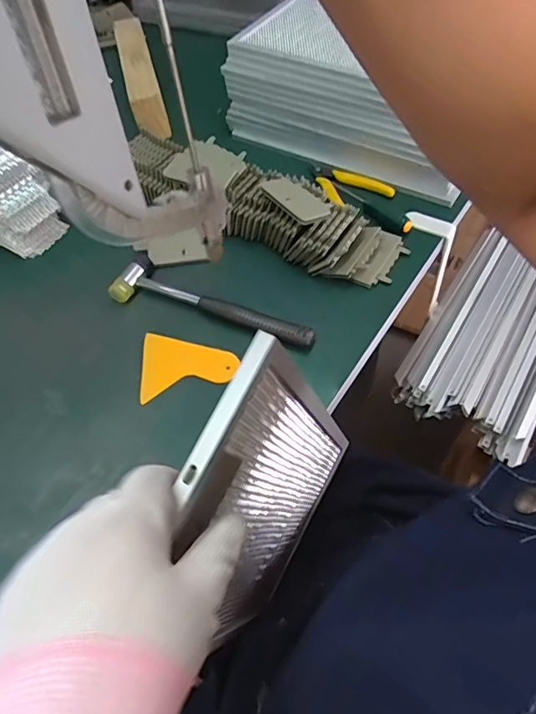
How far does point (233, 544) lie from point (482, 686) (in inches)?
4.61

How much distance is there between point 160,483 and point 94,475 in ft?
0.82

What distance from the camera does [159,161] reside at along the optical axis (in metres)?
0.64

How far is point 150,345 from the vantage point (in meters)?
0.53

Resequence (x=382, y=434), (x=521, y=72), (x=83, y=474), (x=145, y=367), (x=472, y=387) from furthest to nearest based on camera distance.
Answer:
(x=382, y=434) > (x=472, y=387) > (x=145, y=367) > (x=83, y=474) > (x=521, y=72)

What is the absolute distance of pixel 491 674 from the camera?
0.17 m

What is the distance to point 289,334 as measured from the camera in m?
0.51

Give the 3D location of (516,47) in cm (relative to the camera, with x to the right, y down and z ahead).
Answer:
(9.9, -12.4, 19.7)

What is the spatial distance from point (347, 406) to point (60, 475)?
0.87 m

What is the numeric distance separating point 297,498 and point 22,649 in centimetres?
36.6

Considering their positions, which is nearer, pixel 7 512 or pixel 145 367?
pixel 7 512

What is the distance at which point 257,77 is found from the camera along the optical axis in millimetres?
667

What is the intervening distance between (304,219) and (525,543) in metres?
0.41

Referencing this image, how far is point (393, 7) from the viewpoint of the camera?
20.3 centimetres

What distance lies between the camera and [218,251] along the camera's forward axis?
0.28 metres

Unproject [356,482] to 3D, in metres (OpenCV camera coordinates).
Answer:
(0.100, 0.141, 0.553)

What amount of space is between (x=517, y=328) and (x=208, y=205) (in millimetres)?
410

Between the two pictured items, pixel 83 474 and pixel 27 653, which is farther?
pixel 83 474

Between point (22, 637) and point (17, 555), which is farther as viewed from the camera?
point (17, 555)

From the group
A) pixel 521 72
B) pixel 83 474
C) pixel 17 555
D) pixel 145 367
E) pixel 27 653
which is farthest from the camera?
pixel 145 367

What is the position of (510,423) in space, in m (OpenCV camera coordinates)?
(0.290, 0.079, 0.590)

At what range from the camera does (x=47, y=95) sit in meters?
0.17

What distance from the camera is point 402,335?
1.35 metres
